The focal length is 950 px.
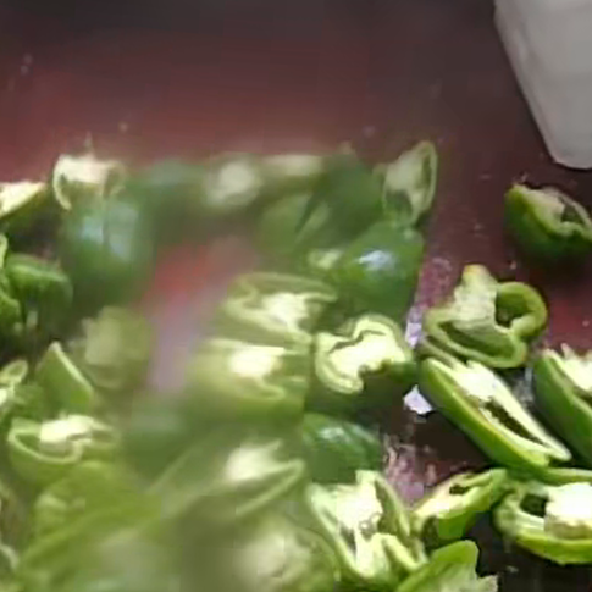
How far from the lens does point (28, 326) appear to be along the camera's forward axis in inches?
30.67

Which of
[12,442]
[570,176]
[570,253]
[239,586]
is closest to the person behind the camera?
[239,586]

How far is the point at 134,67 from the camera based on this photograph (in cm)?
113.2

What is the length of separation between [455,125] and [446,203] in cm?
10.8

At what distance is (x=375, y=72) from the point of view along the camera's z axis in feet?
3.643

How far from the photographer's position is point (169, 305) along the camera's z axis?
86.1 centimetres

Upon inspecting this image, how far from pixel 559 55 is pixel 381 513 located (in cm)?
49.5

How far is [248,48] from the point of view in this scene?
3.772 feet

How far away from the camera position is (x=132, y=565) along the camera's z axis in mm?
618

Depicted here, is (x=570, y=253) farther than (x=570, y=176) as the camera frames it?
No

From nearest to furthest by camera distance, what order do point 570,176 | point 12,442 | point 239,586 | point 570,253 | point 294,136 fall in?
1. point 239,586
2. point 12,442
3. point 570,253
4. point 570,176
5. point 294,136

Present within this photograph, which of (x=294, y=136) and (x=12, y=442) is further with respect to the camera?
(x=294, y=136)

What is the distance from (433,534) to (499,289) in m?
0.247

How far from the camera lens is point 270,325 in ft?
2.605

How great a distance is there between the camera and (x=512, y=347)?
807 mm

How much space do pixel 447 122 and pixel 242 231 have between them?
28.8 cm

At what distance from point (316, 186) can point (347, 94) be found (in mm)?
232

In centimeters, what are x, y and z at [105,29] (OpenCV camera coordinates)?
(-22.9, -31.9, 114.8)

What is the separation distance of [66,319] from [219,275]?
0.156m

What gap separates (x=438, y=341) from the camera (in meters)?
0.798

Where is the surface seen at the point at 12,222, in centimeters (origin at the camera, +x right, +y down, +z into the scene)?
(-26.5, -6.9, 88.0)

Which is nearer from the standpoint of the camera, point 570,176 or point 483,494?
point 483,494

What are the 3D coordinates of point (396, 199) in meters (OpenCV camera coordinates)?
(0.096, -0.093, 0.935)
